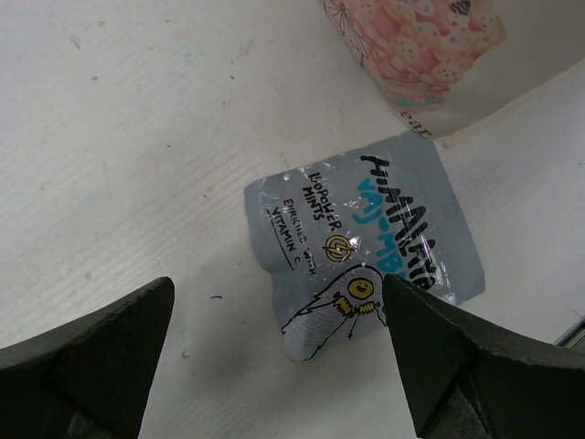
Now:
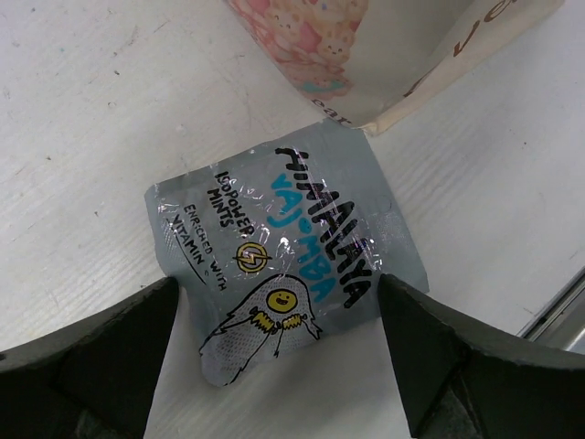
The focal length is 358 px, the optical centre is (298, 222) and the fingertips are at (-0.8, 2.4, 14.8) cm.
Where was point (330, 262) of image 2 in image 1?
[402, 257]
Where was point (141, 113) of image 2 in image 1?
[250, 114]
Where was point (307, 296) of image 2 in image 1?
[382, 286]
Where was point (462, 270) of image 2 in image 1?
[517, 272]
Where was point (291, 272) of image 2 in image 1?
[370, 264]
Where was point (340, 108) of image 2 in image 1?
[426, 121]
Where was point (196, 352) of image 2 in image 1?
[279, 330]
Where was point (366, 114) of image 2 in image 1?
[448, 128]
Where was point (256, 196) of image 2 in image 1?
[344, 195]
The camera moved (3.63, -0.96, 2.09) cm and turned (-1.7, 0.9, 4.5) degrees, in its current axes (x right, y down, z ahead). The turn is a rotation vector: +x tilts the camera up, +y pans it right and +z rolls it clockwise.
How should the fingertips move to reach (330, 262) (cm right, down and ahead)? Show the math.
Match in image 1: (402, 257)
Lens distortion: small
Without the rotation = (402, 257) rotated by (1.7, -0.9, -4.5) degrees = (398, 238)
Parallax in x = 398 − 330 = 68 px
Pixels from centre = 398 − 298 = 100 px
Depth = (focal length × move right − pixels from centre × move ahead) ÷ parallax = (358 × 3.63 − 100 × 2.09) ÷ 68 = (1299.54 − 209) ÷ 68 = 1090.54 ÷ 68 = 16.0 cm
Right of the camera = (x − centre x) × depth ÷ focal length = (330 − 298) × 16.0 ÷ 358 = 1.4 cm
Down from the camera = (y − centre y) × depth ÷ focal length = (262 − 222) × 16.0 ÷ 358 = 1.8 cm
Offset = (right, down, depth) − fingertips = (1.4, 1.8, 16.0) − (-0.8, 2.4, 14.8) = (2.2, -0.6, 1.2) cm
If I closed now, would that point be between the fingertips? maybe
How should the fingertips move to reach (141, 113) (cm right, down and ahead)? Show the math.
Match in image 1: (250, 114)
Lens distortion: small
Without the rotation = (250, 114) rotated by (1.7, -0.9, -4.5) degrees = (235, 106)
Parallax in x = 235 − 141 = 94 px
Pixels from centre = 235 − 298 = -63 px
Depth = (focal length × move right − pixels from centre × move ahead) ÷ parallax = (358 × 3.63 − (-63) × 2.09) ÷ 94 = (1299.54 − (-131.67)) ÷ 94 = 1431.21 ÷ 94 = 15.2 cm
Right of the camera ≈ -6.8 cm
Down from the camera ≈ -4.7 cm
Offset = (right, down, depth) − fingertips = (-6.8, -4.7, 15.2) − (-0.8, 2.4, 14.8) = (-6.0, -7.1, 0.4) cm
If I closed now, would that point be between the fingertips? no
